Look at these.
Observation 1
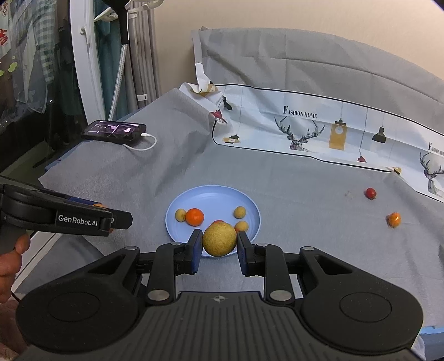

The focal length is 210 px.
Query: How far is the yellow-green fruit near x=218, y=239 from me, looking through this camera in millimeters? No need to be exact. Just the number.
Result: 125
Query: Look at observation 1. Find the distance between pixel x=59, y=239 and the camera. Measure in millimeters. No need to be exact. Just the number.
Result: 310
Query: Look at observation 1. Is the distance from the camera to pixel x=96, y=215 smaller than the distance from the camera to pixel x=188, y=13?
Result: Yes.
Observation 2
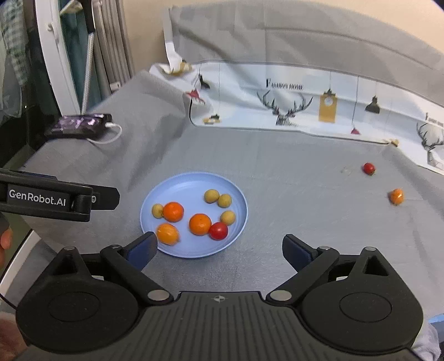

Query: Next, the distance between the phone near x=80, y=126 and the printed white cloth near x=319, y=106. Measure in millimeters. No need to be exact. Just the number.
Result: 686
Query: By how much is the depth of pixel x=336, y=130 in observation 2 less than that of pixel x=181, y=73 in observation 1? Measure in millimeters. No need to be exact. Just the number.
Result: 398
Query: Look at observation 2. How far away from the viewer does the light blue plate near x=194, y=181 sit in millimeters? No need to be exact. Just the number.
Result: 440
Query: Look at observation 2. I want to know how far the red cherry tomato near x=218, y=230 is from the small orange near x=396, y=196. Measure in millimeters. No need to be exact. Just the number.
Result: 432
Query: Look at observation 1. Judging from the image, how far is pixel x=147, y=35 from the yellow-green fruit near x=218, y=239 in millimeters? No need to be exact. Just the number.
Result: 1151
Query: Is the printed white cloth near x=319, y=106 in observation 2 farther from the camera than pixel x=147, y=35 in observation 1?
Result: No.
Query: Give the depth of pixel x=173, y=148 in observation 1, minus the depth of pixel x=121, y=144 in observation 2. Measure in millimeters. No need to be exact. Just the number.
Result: 122
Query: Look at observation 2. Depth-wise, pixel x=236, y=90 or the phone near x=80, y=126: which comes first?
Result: phone near x=80, y=126
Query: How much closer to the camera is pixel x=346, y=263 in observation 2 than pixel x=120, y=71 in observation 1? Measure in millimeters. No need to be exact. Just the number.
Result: 614
